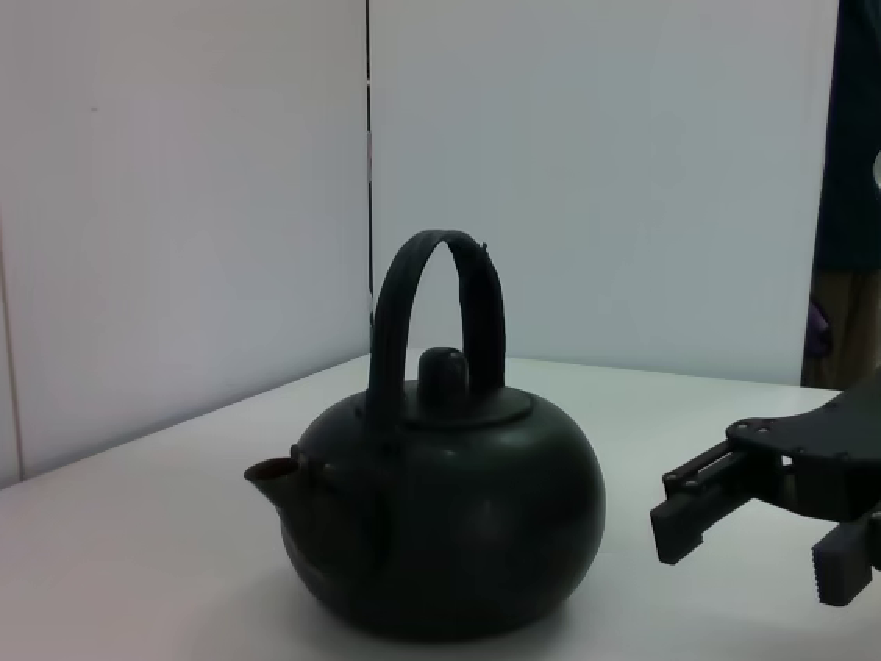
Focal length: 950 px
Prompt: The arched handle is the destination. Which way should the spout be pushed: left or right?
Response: right

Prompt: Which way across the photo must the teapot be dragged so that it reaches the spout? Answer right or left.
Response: left

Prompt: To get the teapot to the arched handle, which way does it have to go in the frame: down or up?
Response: up

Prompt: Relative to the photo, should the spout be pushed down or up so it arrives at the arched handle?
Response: up

